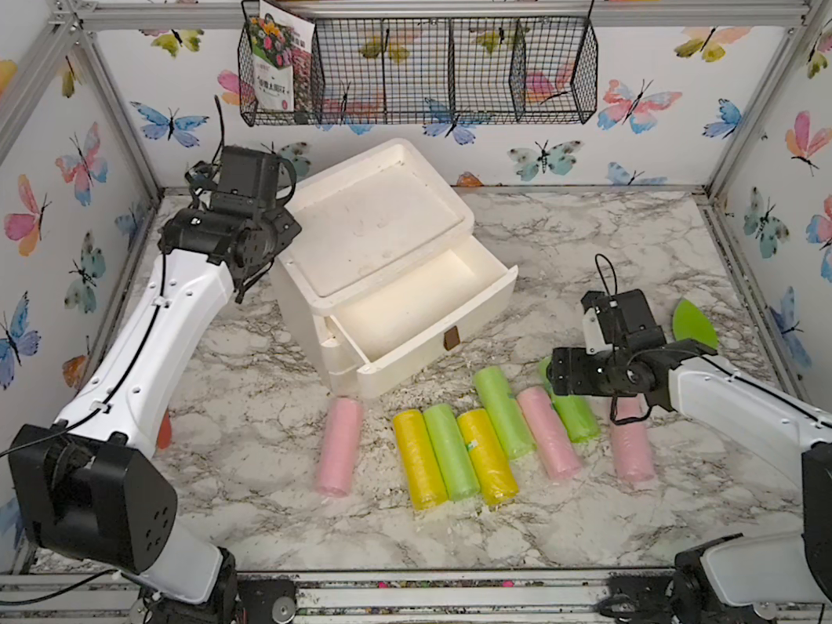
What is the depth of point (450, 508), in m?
0.836
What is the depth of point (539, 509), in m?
0.837
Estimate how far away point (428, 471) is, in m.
0.836
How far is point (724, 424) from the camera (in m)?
0.572
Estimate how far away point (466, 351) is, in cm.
99.6
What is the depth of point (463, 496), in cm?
82.5
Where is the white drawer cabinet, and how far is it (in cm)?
(385, 259), 81.2 cm
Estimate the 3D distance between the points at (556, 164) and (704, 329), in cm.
42.9
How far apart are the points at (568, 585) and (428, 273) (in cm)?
45.8
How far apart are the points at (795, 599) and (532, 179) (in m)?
0.865
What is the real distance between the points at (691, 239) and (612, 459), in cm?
49.6
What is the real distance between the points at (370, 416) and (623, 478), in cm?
38.0
